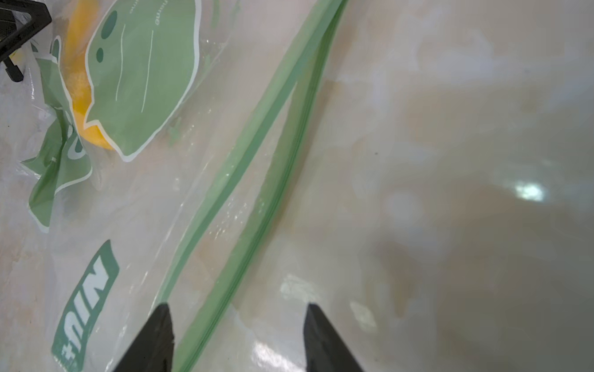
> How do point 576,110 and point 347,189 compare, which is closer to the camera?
Looking at point 576,110 and point 347,189, the camera sits closer to point 576,110.
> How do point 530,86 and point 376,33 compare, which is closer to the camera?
Looking at point 530,86 and point 376,33, the camera sits closer to point 530,86.
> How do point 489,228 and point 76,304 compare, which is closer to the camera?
Looking at point 489,228 and point 76,304, the camera sits closer to point 489,228.
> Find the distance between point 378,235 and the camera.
In camera coordinates, point 378,235 has a depth of 12.4 cm.
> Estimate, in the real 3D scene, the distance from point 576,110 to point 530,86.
As the crow flies, point 576,110 to point 530,86 is 1.3 cm.
